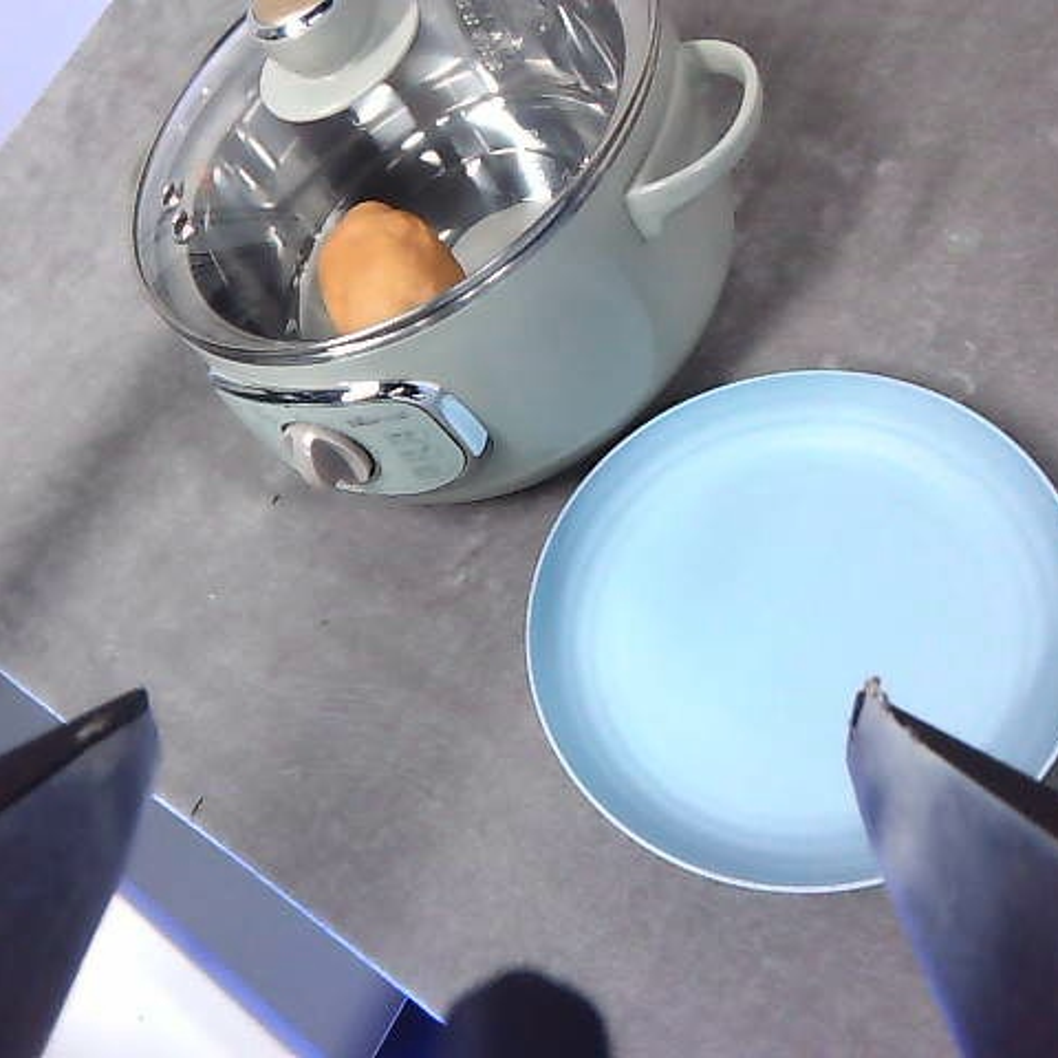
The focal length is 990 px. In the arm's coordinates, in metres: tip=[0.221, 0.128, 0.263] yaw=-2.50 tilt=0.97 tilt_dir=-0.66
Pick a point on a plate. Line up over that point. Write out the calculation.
Plate: at (812, 616)
Going straight down, the gripper lands at: (771, 972)
Offset right in the image ≈ 0.033 m
Offset up in the image ≈ 0.123 m
Image right, in the arm's axes = (cos(yaw), sin(yaw)) = (cos(-2.50), sin(-2.50)) = (-0.801, -0.598)
Image up, in the arm's axes = (-sin(yaw), cos(yaw)) = (0.598, -0.801)
Move = offset right × image right + offset up × image up = 0.033 × (-0.801, -0.598) + 0.123 × (0.598, -0.801) = (0.047, -0.118) m
Goal = tip + move = (0.221, 0.128) + (0.047, -0.118) = (0.268, 0.010) m
Distance to move = √(0.047² + (-0.118)²) = 0.127 m
Lined up before moving (within 0.02 m)? 0.127 ≥ 0.02, so no
